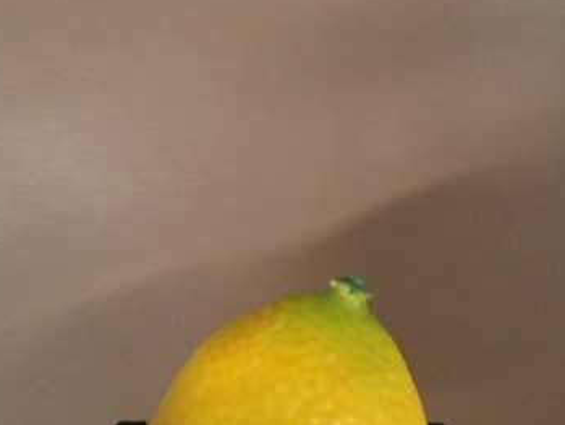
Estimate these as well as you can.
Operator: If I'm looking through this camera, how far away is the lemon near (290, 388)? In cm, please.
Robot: 11.4 cm
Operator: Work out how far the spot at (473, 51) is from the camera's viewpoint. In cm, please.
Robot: 23.3 cm
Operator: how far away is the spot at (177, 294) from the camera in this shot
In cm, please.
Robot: 25.2 cm
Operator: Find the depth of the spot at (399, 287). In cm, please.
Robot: 24.8 cm
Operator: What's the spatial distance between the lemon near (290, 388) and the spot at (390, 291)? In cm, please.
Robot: 14.2 cm
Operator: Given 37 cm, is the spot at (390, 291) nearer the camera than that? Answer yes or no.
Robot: Yes
